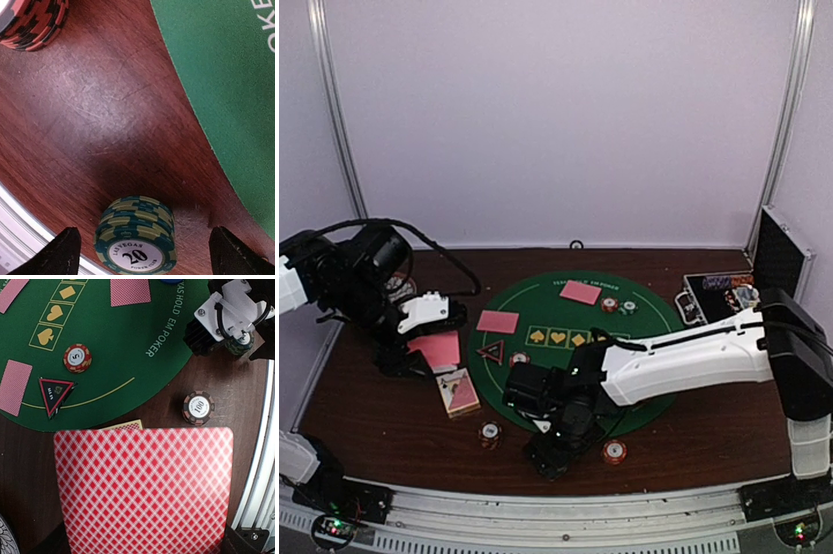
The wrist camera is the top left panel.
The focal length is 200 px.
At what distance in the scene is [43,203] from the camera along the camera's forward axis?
11.0cm

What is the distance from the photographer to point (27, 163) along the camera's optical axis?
102mm

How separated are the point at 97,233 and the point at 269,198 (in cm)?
9.1

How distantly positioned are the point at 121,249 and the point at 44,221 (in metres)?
0.07

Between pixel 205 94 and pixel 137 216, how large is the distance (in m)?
0.06

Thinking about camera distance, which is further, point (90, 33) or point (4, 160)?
point (4, 160)

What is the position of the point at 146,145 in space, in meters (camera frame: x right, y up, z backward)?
(0.004, -0.003, -0.088)

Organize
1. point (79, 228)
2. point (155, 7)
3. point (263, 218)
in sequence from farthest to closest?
point (79, 228) → point (263, 218) → point (155, 7)

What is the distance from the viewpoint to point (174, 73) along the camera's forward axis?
77 millimetres

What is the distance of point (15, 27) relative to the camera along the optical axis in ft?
0.16

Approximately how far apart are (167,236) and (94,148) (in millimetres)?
53

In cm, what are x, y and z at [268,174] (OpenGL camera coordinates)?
(6.5, -1.8, -8.1)

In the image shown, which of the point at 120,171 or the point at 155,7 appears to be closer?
the point at 155,7

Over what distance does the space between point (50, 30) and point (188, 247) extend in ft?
0.45

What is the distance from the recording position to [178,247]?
0.11 metres

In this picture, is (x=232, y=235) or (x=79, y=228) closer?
(x=232, y=235)

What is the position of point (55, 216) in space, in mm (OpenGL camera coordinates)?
(-53, -51, -112)

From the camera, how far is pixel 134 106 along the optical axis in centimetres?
8.3

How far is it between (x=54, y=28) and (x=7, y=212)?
133mm

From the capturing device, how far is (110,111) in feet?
0.28

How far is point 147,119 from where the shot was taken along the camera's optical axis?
0.277 ft

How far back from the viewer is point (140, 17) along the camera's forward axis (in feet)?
0.23

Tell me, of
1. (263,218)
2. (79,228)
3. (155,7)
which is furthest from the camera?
(79,228)
